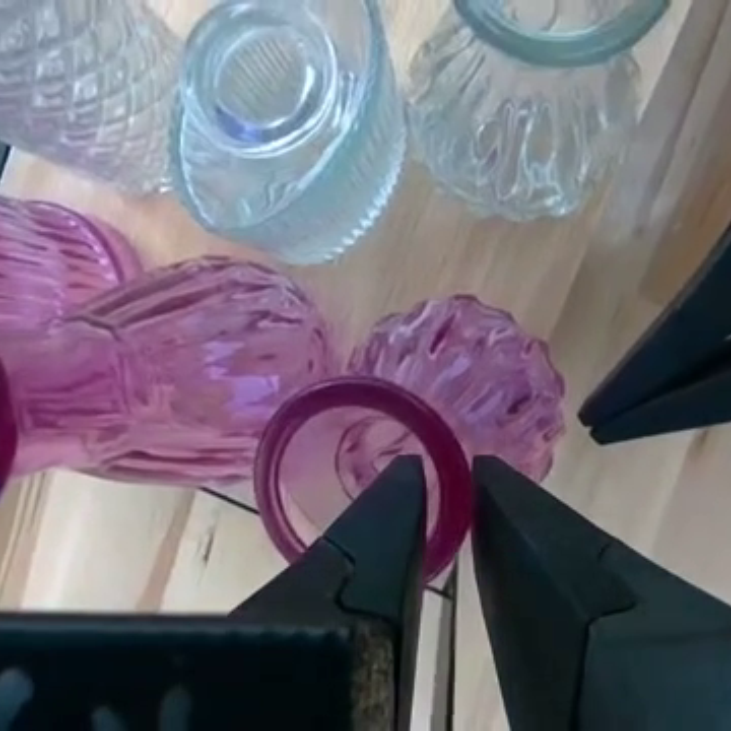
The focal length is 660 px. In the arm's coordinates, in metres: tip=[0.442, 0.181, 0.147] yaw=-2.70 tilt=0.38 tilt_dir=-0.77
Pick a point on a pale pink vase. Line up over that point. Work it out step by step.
Pale pink vase: pixel (451, 396)
Going straight down, the gripper lands at: (474, 419)
Error right in the picture: about -0.003 m
Error up in the picture: about 0.012 m
Picture right, in the arm's axes = (cos(yaw), sin(yaw)) = (cos(-2.70), sin(-2.70)) = (-0.904, -0.427)
Picture up, in the arm's axes = (-sin(yaw), cos(yaw)) = (0.427, -0.904)
Move = error right * picture right + error up * picture up = -0.003 * (-0.904, -0.427) + 0.012 * (0.427, -0.904) = (0.008, -0.010) m
New position = tip + move = (0.442, 0.181) + (0.008, -0.010) = (0.450, 0.171) m
Length of the move = sqrt(0.008^2 + (-0.010)^2) = 0.013 m
Already lined up (within 0.02 m)? 0.013 < 0.02, so yes
